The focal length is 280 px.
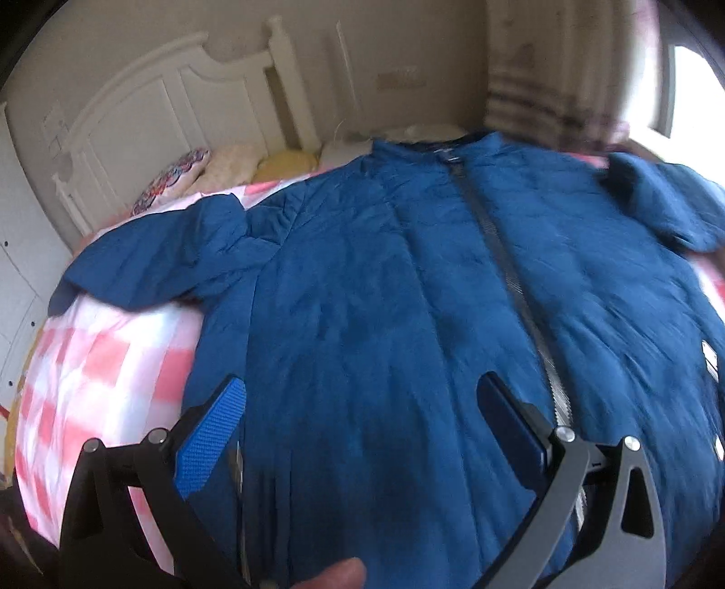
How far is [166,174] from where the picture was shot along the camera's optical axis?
706 mm

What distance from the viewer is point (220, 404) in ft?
0.283

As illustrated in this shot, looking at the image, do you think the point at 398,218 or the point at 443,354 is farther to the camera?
the point at 398,218

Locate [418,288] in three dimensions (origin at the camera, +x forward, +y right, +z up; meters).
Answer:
(0.213, 0.045, 0.008)

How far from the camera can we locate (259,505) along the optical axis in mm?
126

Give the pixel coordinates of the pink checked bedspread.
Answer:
[91,363]

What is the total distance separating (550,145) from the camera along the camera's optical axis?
0.564m

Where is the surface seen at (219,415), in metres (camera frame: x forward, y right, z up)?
(0.085, -0.051, -0.042)

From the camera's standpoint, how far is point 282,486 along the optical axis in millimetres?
135

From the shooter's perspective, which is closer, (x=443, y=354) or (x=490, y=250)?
(x=443, y=354)

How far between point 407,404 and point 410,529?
0.079m

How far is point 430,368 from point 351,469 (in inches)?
3.18

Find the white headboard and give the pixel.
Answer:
(150, 104)

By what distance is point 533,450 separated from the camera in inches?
2.46

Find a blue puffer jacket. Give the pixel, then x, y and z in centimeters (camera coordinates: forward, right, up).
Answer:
[408, 295], at (20.7, 3.6, 0.3)

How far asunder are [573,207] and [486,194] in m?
0.112

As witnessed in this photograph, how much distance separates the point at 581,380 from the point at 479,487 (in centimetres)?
10.0

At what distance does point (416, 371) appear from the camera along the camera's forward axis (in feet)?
0.572

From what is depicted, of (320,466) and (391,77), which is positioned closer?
(320,466)

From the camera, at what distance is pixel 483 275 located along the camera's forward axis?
20.9 centimetres
